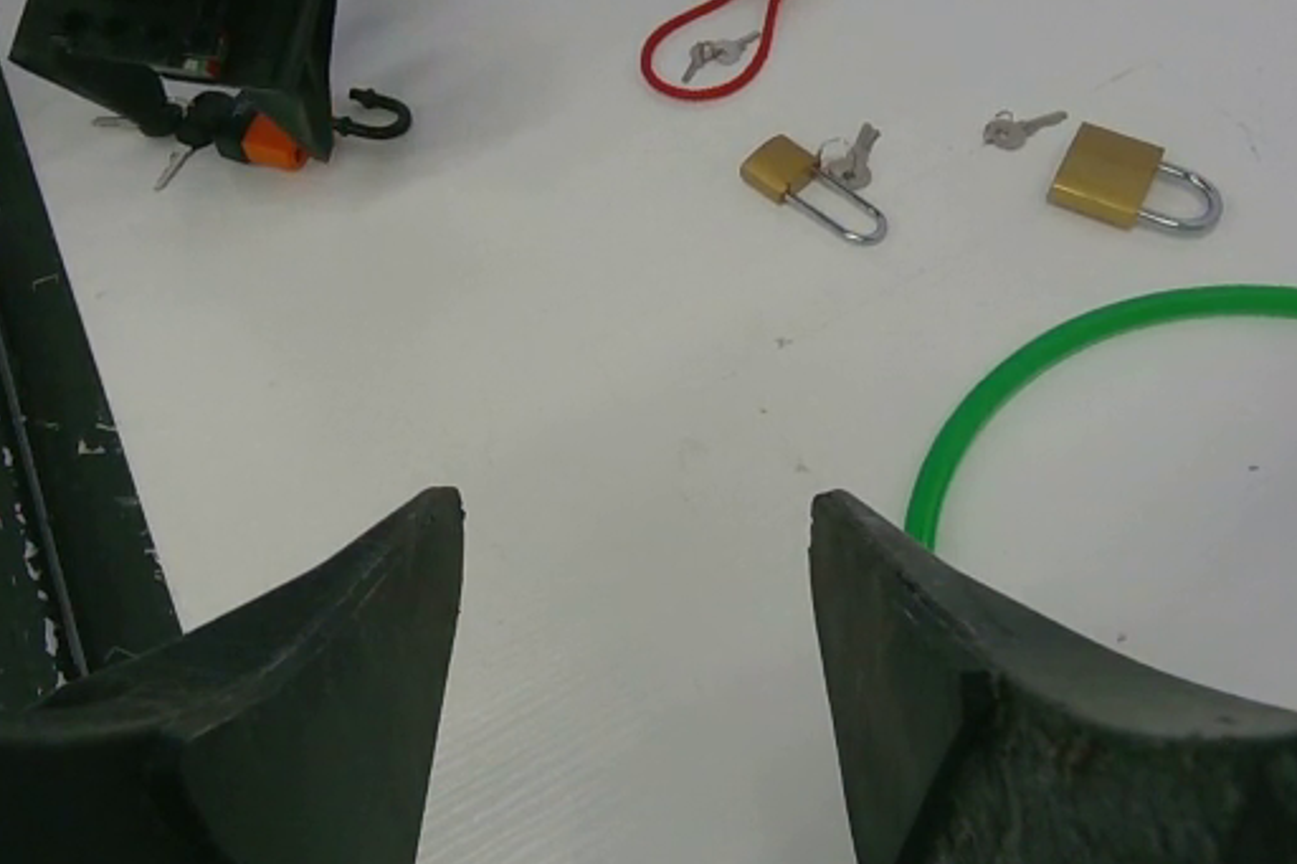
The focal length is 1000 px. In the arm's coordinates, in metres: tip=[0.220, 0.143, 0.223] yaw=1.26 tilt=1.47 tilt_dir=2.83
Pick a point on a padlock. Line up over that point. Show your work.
Padlock: at (1105, 176)
Where the gripper would land: (680, 815)
Gap right in the image ≈ 0.200 m
Gap up in the image ≈ 0.265 m
Image right, in the arm's axes = (cos(yaw), sin(yaw)) = (cos(1.26), sin(1.26)) = (0.306, 0.952)
Image up, in the arm's axes = (-sin(yaw), cos(yaw)) = (-0.952, 0.306)
Move = gap right × image right + gap up × image up = 0.200 × (0.306, 0.952) + 0.265 × (-0.952, 0.306) = (-0.191, 0.271) m
Goal = tip + move = (0.220, 0.143) + (-0.191, 0.271) = (0.029, 0.414) m
Length of the move = √((-0.191)² + 0.271²) = 0.332 m
Already lined up (within 0.02 m)? 0.332 ≥ 0.02, so no
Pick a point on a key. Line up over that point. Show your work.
Key: at (1004, 127)
Where the gripper would land: (680, 815)
Gap right in the image ≈ 0.167 m
Gap up in the image ≈ 0.312 m
Image right, in the arm's axes = (cos(yaw), sin(yaw)) = (cos(1.26), sin(1.26)) = (0.306, 0.952)
Image up, in the arm's axes = (-sin(yaw), cos(yaw)) = (-0.952, 0.306)
Move = gap right × image right + gap up × image up = 0.167 × (0.306, 0.952) + 0.312 × (-0.952, 0.306) = (-0.246, 0.254) m
Goal = tip + move = (0.220, 0.143) + (-0.246, 0.254) = (-0.026, 0.397) m
Length of the move = √((-0.246)² + 0.254²) = 0.354 m
Already lined up (within 0.02 m)? 0.354 ≥ 0.02, so no
